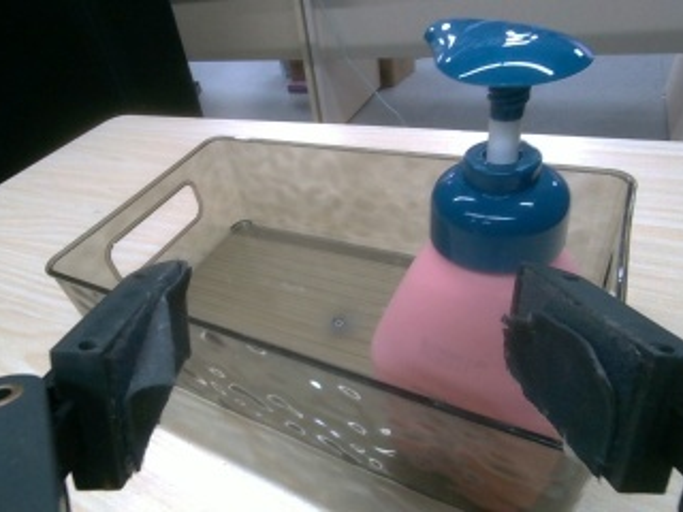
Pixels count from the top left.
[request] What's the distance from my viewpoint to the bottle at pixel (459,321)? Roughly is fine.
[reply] approximately 0.14 m
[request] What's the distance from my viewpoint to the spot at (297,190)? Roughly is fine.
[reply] approximately 0.33 m
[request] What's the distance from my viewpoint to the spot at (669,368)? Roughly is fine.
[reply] approximately 0.07 m
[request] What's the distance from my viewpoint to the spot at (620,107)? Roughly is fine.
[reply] approximately 1.83 m
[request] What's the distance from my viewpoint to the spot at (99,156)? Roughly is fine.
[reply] approximately 0.53 m
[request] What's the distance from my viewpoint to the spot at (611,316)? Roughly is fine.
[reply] approximately 0.08 m
